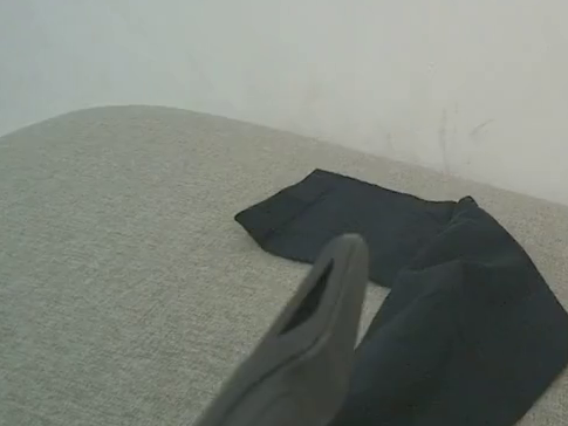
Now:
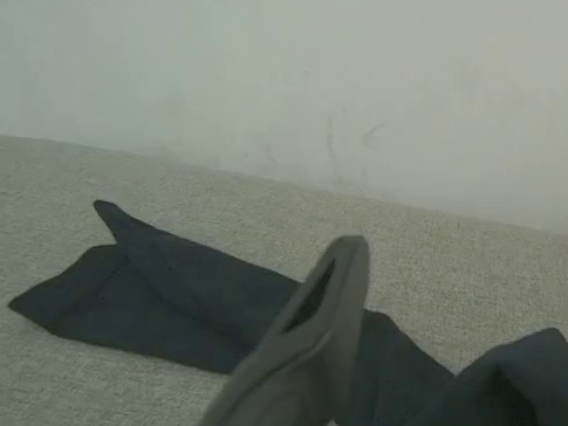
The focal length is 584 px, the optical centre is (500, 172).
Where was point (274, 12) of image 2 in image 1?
[407, 18]
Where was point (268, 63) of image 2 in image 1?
[398, 62]
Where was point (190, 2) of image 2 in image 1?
[338, 7]
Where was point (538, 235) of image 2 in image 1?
out of view
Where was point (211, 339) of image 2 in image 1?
[381, 268]
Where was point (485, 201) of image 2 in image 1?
out of view
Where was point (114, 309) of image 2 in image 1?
[306, 239]
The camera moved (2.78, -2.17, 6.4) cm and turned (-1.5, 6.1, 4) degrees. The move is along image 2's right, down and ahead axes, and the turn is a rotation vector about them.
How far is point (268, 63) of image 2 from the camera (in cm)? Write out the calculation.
Same point in image 1: (398, 62)
Lens distortion: small
Corrected for the turn = (398, 62) rotated by (1.5, -6.1, -4) degrees = (323, 53)
Shift in x = 323 − 268 = 55 px
Pixels from centre = 323 − 500 = -177 px
Depth = (focal length × move right − pixels from centre × move ahead) ÷ shift = (584 × 2.78 − (-177) × 6.4) ÷ 55 = (1623.52 − (-1132.8)) ÷ 55 = 2756.32 ÷ 55 = 50.1 cm
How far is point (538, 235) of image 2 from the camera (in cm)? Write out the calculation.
Same point in image 1: out of view, so can't triangulate
Estimated depth ≈ 41.5 cm
